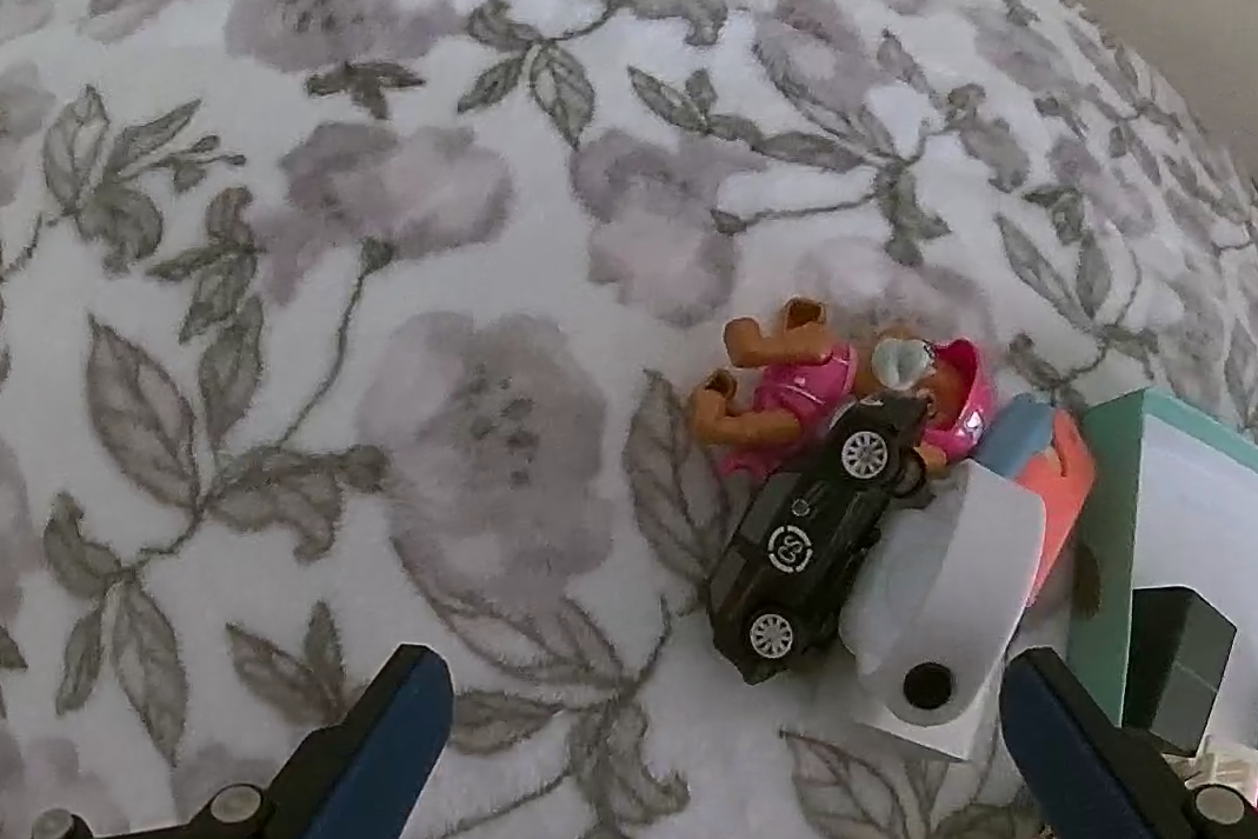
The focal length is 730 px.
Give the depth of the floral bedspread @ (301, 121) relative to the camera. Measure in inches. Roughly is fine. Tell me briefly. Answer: The floral bedspread @ (301, 121) has a depth from the camera of 6 inches.
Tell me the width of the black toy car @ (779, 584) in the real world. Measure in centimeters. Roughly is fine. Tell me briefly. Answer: To grasp the black toy car @ (779, 584), the gripper must open about 3 centimeters.
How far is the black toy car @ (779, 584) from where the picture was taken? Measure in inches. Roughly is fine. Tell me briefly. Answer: The range from the camera to the black toy car @ (779, 584) is 6 inches.
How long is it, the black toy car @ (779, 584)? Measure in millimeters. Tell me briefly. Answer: Measured end to end, the black toy car @ (779, 584) is approximately 69 millimeters.
